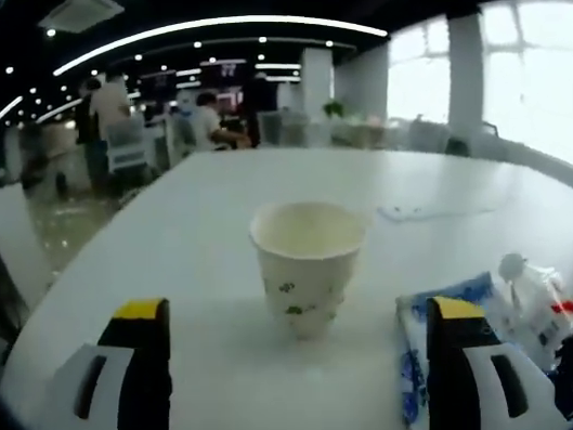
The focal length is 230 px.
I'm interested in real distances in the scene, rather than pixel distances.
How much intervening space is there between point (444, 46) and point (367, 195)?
11.491 feet

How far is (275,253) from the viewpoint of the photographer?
0.376 feet

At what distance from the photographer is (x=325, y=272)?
4.67 inches

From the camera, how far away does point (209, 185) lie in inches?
17.62

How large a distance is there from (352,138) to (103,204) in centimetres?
373.4

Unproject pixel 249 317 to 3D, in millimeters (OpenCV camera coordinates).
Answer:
(-29, 80, 165)

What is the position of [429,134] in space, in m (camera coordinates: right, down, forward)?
(1.564, -0.866, 2.056)

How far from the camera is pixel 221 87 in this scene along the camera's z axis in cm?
250.7

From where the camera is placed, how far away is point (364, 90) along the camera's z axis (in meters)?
4.477

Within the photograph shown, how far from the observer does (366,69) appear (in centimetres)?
423.4

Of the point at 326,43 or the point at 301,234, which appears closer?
the point at 301,234

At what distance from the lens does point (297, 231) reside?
152 millimetres

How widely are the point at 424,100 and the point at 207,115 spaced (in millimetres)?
3147

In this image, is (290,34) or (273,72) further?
(273,72)

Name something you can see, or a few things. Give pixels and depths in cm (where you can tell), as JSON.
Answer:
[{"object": "thin flat clear sheet", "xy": [429, 210]}, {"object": "white paper cup", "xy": [310, 262], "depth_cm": 11.4}, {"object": "blue patterned packet", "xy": [413, 352], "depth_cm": 11.5}, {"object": "white table", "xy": [212, 210], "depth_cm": 34.2}]

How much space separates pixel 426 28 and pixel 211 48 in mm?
4680

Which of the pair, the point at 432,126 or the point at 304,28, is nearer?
the point at 432,126

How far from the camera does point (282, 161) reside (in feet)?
2.064
